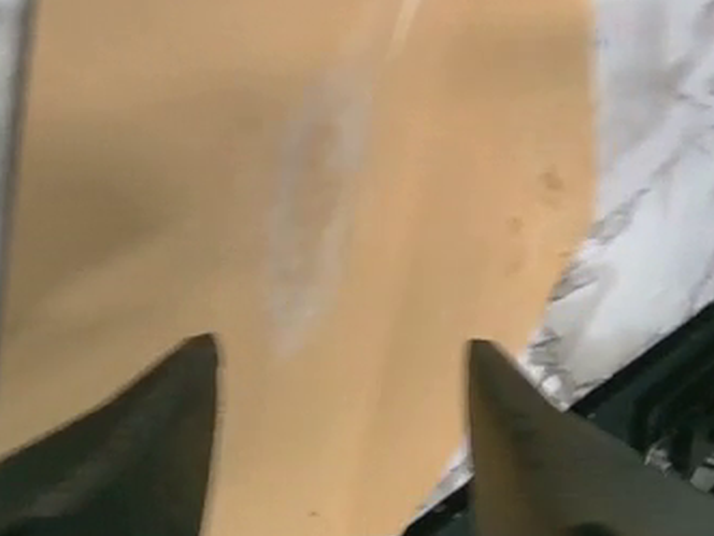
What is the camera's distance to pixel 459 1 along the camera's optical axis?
217mm

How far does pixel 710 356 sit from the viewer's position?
1.352ft

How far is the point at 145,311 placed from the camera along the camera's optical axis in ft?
0.60

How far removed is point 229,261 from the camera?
0.631 ft

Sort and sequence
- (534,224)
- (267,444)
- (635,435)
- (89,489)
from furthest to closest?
(635,435), (534,224), (267,444), (89,489)

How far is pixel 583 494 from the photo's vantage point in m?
0.08

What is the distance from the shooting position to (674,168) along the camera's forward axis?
33.5 cm

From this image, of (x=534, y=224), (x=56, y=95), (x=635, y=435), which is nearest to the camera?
(x=56, y=95)

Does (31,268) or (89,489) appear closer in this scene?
(89,489)

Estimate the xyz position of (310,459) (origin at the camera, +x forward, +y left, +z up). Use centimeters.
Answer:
(23.4, 1.3, -5.3)

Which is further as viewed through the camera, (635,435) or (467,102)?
(635,435)

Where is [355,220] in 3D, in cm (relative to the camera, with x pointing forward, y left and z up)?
(21.5, 0.0, 1.2)

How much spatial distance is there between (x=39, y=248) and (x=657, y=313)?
0.28 meters

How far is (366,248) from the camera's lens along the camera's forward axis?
22.1 cm

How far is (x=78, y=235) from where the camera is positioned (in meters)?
0.17

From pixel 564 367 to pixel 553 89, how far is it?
12.3cm

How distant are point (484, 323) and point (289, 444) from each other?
71mm

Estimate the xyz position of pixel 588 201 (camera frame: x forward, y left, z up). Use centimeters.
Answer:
(24.9, -6.9, 2.0)

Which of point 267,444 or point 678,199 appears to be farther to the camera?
point 678,199

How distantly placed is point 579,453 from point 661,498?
14 millimetres

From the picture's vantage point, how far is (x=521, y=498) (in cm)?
8.8

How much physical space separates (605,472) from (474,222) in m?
0.16

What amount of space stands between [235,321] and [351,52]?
0.07 meters
